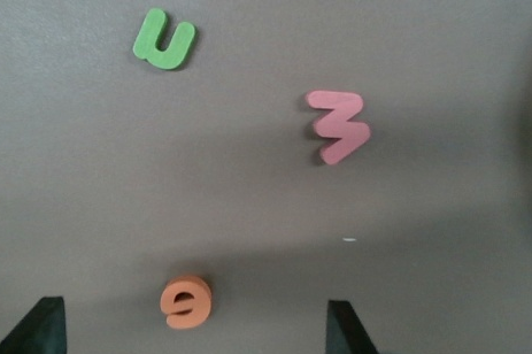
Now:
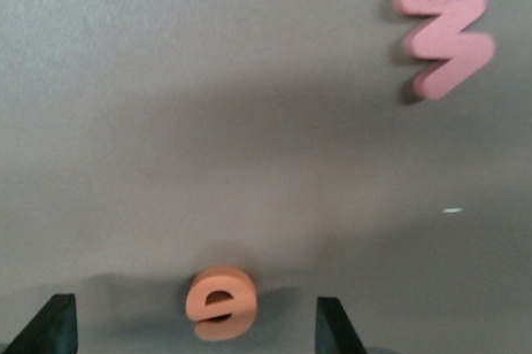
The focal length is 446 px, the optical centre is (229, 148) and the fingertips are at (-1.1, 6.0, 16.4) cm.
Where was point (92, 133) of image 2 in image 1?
[99, 178]
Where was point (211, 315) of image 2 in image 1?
[178, 310]
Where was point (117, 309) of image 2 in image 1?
[112, 303]
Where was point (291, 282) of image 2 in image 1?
[235, 286]
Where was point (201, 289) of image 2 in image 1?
[171, 290]
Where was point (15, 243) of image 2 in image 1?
[40, 254]
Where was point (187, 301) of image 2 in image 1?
[161, 299]
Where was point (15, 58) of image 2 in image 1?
[48, 125]
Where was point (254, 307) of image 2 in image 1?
[209, 305]
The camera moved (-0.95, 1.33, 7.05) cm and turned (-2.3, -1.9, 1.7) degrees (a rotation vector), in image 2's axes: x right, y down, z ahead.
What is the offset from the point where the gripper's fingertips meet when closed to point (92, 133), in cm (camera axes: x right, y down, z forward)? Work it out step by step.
Match in image 1: (99, 178)
Lens distortion: small
Corrected for the turn = (99, 178) rotated by (2.3, 1.9, -1.7) degrees = (116, 163)
Shift in y = 163 - 133 = 30 px
Pixels from centre = 163 - 148 = 15 px
Depth = (focal length * move down - pixels from centre * move ahead) / shift = (446 * 1.33 - 15 * 7.05) / 30 = (593.18 - 105.75) / 30 = 487.43 / 30 = 16.2 cm
Right of the camera = (x - centre x) * depth / focal length = (92 - 229) * 16.2 / 446 = -5.0 cm
Down from the camera = (y - centre y) * depth / focal length = (133 - 148) * 16.2 / 446 = -0.5 cm
From the fingertips = (right, down, depth) - fingertips = (-5.0, -0.5, 16.2) - (-1.1, 6.0, 16.4) = (-3.9, -6.5, -0.2) cm
If I closed now, would that point be between the fingertips? no
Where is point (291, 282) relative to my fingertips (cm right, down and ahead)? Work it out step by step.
Match in image 1: (235, 286)
Lens distortion: small
Corrected for the turn = (235, 286) rotated by (2.3, 1.9, -1.7) degrees = (253, 266)
Shift in x = 253 - 291 = -38 px
Pixels from centre = 253 - 229 = 24 px
Depth = (focal length * move right - pixels from centre * move ahead) / shift = (446 * (-0.95) - 24 * 7.05) / (-38) = (-423.7 - 169.2) / (-38) = -592.9 / (-38) = 15.6 cm
Right of the camera = (x - centre x) * depth / focal length = (291 - 229) * 15.6 / 446 = 2.2 cm
Down from the camera = (y - centre y) * depth / focal length = (282 - 148) * 15.6 / 446 = 4.7 cm
From the fingertips = (right, down, depth) - fingertips = (2.2, 4.7, 15.6) - (-1.1, 6.0, 16.4) = (3.3, -1.3, -0.8) cm
If I closed now, would that point be between the fingertips? maybe
